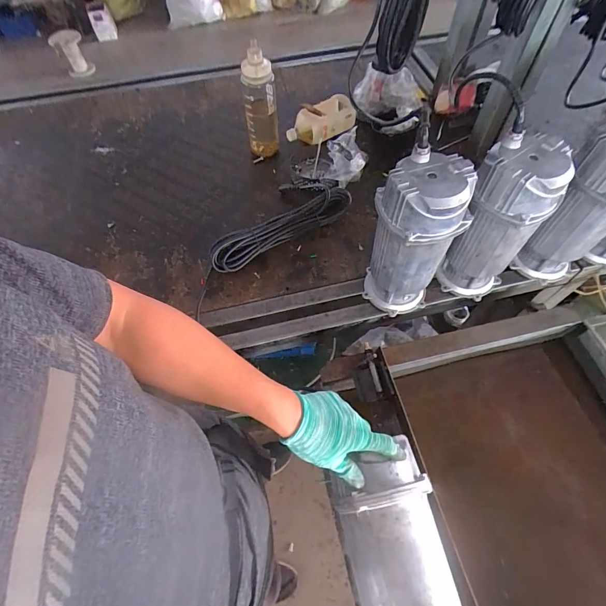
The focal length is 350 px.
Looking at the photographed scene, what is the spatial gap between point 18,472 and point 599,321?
5.951 ft

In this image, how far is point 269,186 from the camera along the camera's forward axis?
37.23 inches

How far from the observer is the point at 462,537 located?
0.66 meters

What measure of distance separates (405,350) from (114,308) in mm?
510

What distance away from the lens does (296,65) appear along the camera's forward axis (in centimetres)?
124.6

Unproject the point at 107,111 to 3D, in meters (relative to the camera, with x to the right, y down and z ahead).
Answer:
(-0.666, -0.654, 1.183)

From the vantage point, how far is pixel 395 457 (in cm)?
46.5

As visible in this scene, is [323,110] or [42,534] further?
[323,110]

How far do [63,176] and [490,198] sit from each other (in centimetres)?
110.2

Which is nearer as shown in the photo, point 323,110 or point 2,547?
point 2,547

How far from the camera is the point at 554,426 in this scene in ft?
2.22

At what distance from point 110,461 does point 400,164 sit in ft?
1.67

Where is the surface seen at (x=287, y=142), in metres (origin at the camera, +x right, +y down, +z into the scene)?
(-0.045, -0.468, 1.014)

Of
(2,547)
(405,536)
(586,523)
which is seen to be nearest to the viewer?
(2,547)

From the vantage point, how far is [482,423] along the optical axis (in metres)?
0.71

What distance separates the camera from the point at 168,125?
3.783 ft

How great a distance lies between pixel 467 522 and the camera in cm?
66.3

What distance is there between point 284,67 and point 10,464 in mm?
1465

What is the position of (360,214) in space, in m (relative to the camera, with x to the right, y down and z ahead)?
(0.142, -0.220, 0.861)

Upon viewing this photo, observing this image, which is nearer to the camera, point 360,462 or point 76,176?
point 360,462

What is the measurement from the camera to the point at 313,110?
1.03 m

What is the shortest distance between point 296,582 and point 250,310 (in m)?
0.99

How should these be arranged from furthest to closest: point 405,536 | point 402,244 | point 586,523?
point 586,523, point 402,244, point 405,536
